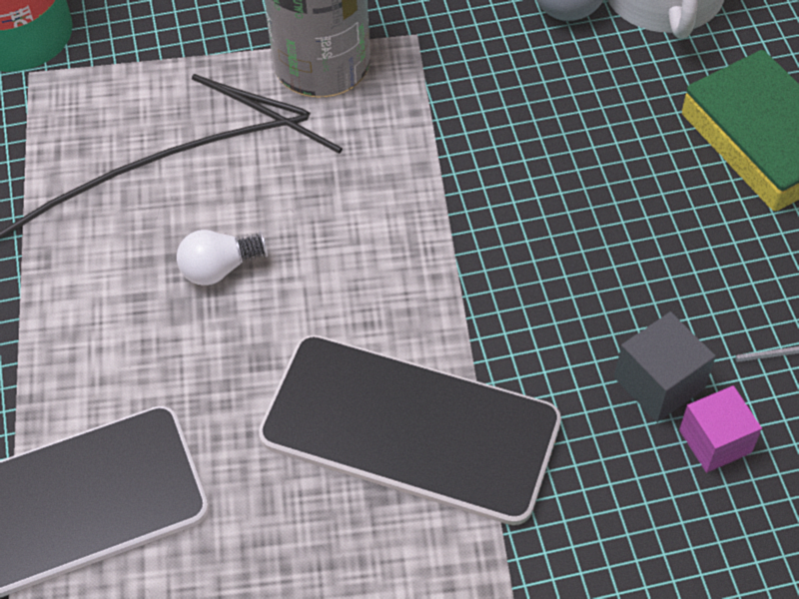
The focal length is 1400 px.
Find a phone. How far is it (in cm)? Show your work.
Position in the image: (411, 428)
Edge pixels: (278, 386), (546, 468)
Apparent size = √((546 − 278)² + (468 − 386)²) = 280 px
Actual size ≈ 16.0 cm
Depth = focal length × actual size / apparent size = 1400 × 16.0 / 280 = 80.0 cm
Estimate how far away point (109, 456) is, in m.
0.78
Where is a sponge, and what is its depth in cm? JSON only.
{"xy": [752, 124], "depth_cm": 88.6}
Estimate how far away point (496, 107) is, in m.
0.93
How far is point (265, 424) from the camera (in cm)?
79.4
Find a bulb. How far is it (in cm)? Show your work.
Position in the image: (216, 255)
Edge pixels: (222, 234), (222, 278)
Apparent size = 278 − 234 = 44 px
Actual size ≈ 2.6 cm
Depth = focal length × actual size / apparent size = 1400 × 2.6 / 44 = 82.7 cm
